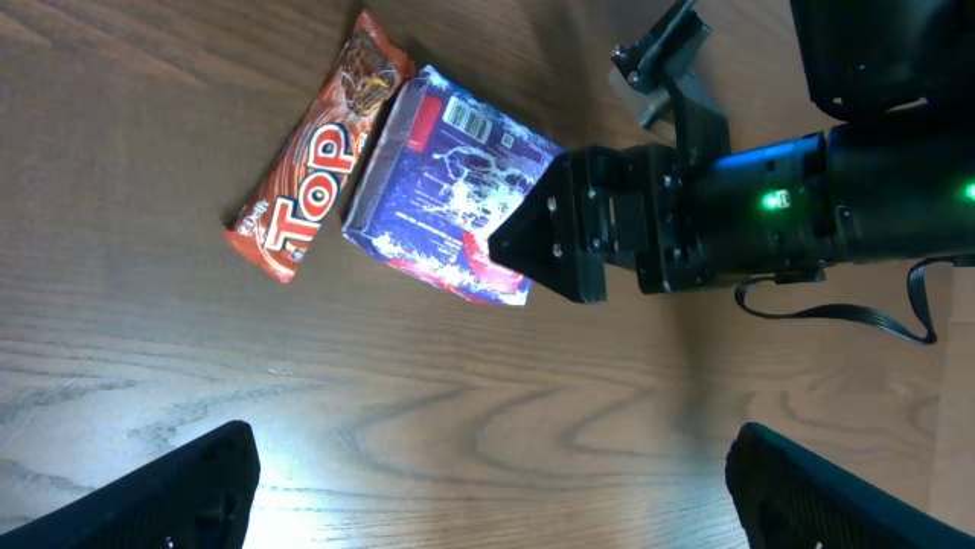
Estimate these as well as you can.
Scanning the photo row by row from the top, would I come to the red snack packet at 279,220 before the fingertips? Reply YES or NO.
YES
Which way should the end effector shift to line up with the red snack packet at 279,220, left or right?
left
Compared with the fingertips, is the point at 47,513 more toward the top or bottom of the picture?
bottom
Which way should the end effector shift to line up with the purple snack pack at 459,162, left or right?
left
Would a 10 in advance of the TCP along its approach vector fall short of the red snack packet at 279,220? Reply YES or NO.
NO
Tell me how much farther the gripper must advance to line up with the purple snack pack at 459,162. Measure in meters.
0.24 m
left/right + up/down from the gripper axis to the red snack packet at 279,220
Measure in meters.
left by 0.13 m, down by 0.03 m
